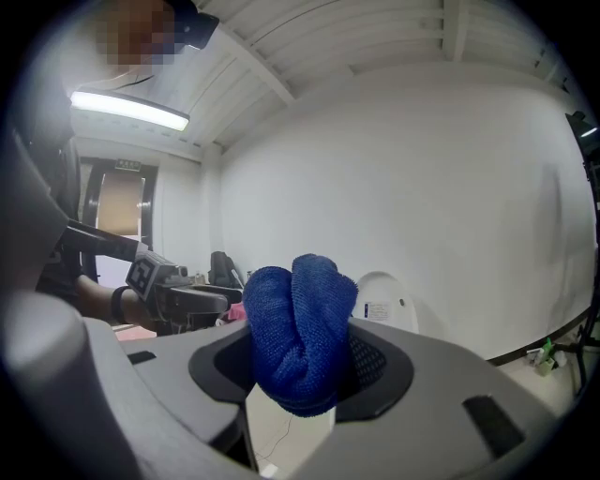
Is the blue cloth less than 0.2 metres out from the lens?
yes

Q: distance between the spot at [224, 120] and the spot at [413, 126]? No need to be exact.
2.2 metres

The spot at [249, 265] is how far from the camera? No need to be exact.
1.5 metres

